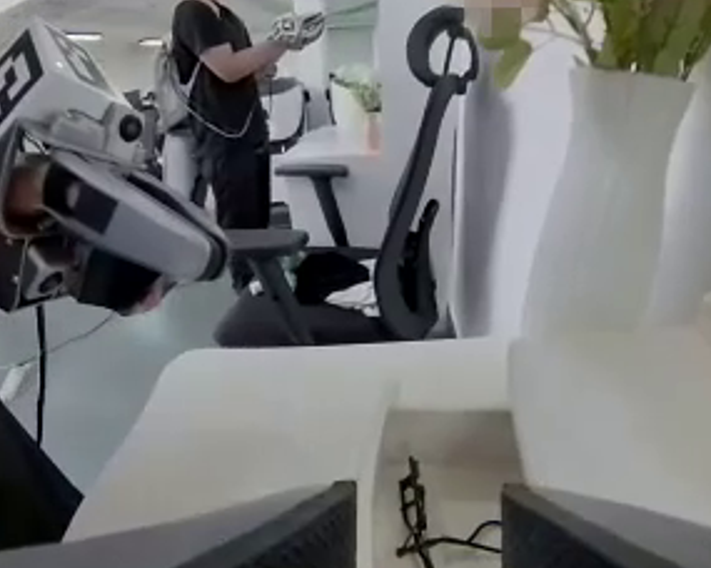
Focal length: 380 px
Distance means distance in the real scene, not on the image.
**Question:** What's the straight distance from the spot at x=325, y=118 over to the spot at x=310, y=250?
**Answer:** about 196.1 cm

**Question:** What distance is the black eyelash curler located at x=425, y=559 from the camera at?
**Answer:** about 17.0 cm

**Question:** How far is the spot at x=687, y=262 from me, looking through this camera?
**Answer:** about 19.1 cm

**Question:** Say the depth of the spot at x=130, y=51.
**Answer:** about 411.0 cm

